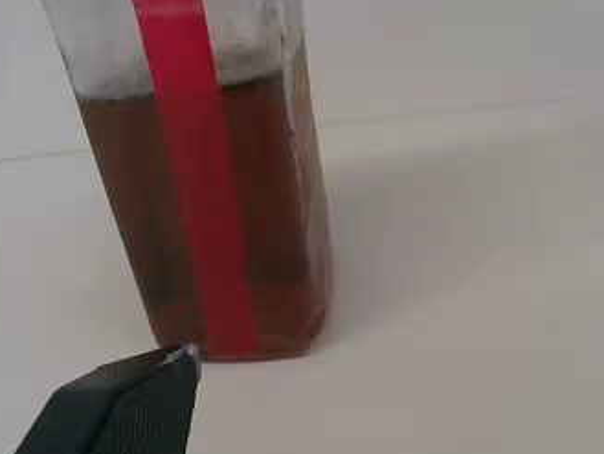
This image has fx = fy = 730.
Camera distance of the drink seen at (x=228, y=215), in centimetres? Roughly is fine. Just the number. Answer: 16
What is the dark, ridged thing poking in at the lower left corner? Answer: Part of the gripper
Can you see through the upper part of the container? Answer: Yes, the upper part of the container is see-through.
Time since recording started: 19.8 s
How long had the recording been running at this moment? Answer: The recording had been running for 19.8 seconds.
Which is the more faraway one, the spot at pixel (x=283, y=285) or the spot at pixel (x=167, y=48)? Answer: spot at pixel (x=283, y=285)
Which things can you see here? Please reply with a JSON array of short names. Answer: ["clear container of brown liquid", "red stripe", "white surface", "black gripper tip"]
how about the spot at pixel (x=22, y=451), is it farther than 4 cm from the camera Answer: Yes
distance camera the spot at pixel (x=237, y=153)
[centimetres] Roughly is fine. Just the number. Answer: 16
